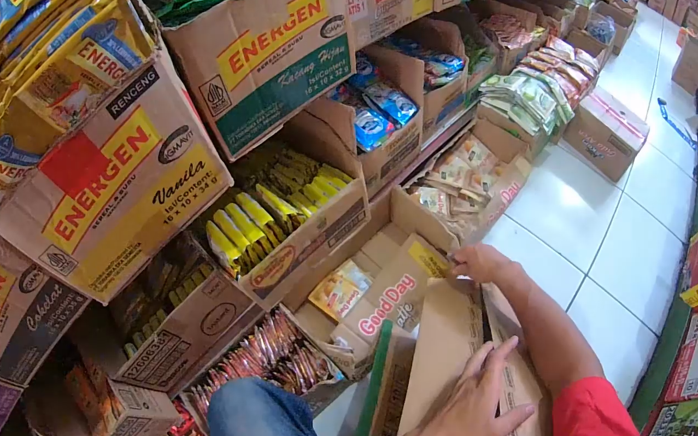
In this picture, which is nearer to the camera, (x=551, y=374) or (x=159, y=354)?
(x=551, y=374)

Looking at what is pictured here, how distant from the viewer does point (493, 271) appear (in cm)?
52.0

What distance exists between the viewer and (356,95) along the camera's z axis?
673mm

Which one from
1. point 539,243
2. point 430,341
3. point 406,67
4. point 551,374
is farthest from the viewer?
point 539,243

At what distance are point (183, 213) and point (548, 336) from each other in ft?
1.514

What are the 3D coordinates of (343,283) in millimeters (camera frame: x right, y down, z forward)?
(-14, 161, 819)

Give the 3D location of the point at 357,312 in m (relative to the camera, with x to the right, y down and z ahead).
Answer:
(0.018, 0.217, 0.762)

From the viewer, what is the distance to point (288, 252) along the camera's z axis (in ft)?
1.940

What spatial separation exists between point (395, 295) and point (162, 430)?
0.610 m

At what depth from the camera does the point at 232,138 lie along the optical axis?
0.361 metres

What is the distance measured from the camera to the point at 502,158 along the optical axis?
916 mm

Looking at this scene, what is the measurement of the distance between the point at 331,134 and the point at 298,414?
0.513 metres

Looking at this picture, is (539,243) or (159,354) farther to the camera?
(539,243)

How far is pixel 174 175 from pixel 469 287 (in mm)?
555

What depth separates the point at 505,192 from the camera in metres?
0.812

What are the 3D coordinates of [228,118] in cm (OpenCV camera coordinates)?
(-13.2, -10.9, 34.2)

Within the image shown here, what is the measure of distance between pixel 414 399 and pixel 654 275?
92.7 cm

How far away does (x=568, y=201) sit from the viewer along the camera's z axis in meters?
0.876

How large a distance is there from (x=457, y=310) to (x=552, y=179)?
654mm

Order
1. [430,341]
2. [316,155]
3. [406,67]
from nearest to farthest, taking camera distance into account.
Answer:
[430,341] → [406,67] → [316,155]

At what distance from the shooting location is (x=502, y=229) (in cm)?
90.1

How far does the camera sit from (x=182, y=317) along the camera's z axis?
1.693 ft

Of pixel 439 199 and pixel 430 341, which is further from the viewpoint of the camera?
pixel 439 199
